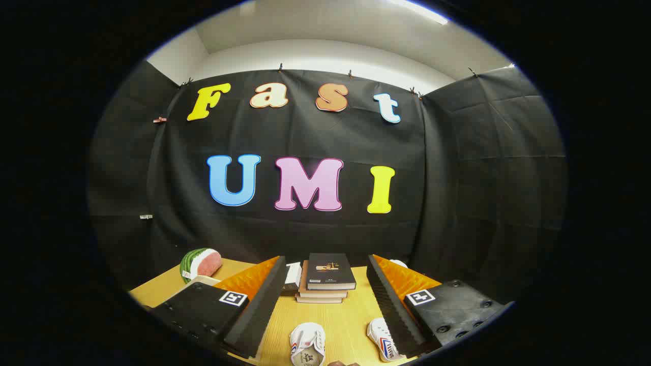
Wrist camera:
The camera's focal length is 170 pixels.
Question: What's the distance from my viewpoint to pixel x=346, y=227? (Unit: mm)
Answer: about 920 millimetres

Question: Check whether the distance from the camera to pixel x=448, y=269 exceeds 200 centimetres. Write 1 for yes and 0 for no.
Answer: 0

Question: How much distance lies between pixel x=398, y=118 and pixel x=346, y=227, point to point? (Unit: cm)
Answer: about 89.4 centimetres

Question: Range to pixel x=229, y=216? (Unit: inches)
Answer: about 31.9 inches

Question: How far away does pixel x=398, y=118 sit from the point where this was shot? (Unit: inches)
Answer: about 38.6 inches

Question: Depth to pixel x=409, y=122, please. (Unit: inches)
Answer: about 39.4 inches

